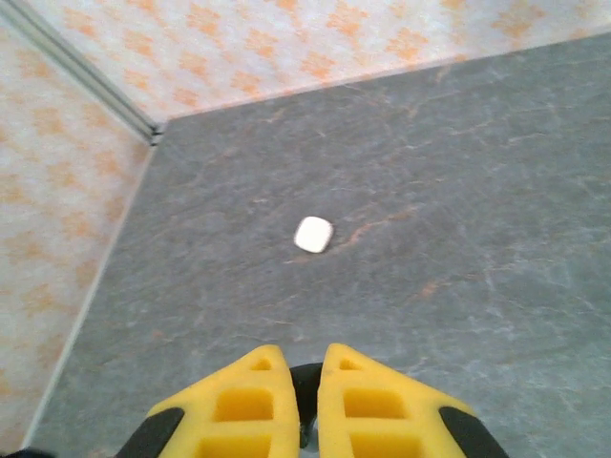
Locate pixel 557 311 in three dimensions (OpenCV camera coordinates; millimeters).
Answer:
(232, 80, 346)

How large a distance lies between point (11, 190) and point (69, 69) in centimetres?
24.2

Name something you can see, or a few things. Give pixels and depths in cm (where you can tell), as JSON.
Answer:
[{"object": "black earbud", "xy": [305, 393]}, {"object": "small white case", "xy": [313, 234], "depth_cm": 47.7}, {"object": "grey desk", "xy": [458, 192], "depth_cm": 44.1}]

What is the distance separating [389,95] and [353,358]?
0.54 meters

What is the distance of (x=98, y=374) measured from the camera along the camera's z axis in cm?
54.1

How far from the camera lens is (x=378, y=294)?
424mm

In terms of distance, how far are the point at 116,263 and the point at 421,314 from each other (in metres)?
0.51

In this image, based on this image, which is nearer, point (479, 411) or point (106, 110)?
point (479, 411)

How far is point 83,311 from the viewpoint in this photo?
24.45 inches

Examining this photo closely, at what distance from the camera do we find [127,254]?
0.64m

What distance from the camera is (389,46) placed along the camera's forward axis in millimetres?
549

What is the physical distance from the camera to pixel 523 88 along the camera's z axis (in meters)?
0.47

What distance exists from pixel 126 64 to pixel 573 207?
73.5 centimetres

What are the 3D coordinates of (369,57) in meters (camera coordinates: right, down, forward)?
(0.093, -0.260, 0.573)

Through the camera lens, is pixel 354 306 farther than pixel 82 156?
No

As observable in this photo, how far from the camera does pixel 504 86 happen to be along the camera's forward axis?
1.587 ft

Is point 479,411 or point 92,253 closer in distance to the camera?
point 479,411

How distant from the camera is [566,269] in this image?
0.36m
